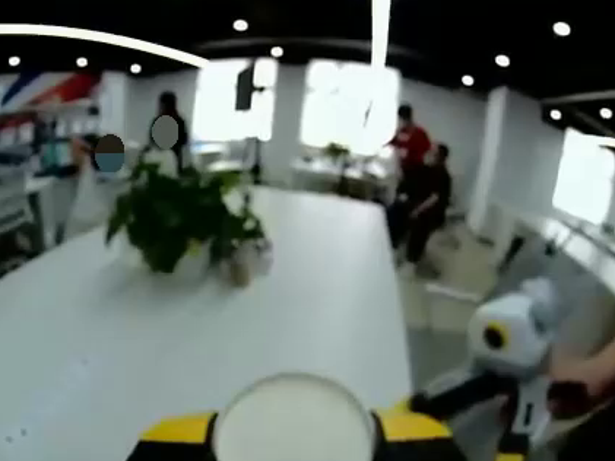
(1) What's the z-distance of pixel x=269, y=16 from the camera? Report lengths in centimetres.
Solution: About 364.1 centimetres
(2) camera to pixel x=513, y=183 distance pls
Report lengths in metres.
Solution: About 4.081 metres
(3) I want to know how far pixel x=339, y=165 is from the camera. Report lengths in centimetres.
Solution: About 375.2 centimetres
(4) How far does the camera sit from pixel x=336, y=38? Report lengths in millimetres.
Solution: About 4099 millimetres
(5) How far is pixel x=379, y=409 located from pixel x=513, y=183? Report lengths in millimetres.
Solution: About 4910 millimetres
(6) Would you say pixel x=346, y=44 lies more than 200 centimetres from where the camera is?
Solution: Yes
